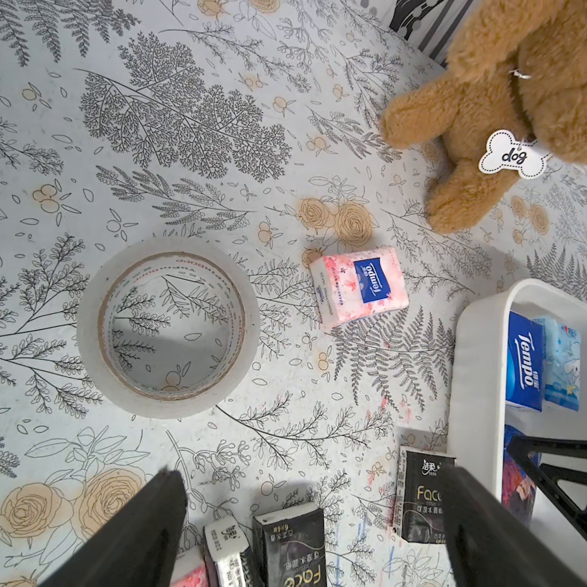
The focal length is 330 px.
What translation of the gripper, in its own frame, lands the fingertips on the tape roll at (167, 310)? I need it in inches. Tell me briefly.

Shift 3.8 inches left, 1.0 inches down and 5.5 inches forward.

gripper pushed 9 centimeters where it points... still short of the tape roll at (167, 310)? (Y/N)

Y.

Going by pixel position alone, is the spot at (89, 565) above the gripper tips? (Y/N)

N.

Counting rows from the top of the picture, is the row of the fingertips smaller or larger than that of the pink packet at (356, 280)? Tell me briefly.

The row number is larger for the fingertips.

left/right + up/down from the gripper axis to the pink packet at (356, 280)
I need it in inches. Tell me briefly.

The gripper should go 1.6 inches right and 0.8 inches down.

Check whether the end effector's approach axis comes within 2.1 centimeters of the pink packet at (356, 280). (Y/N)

N.

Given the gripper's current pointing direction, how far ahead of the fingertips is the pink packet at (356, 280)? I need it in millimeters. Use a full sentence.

Counting only the direction the gripper points, the pink packet at (356, 280) is ahead of the jaw tips by 178 millimeters.

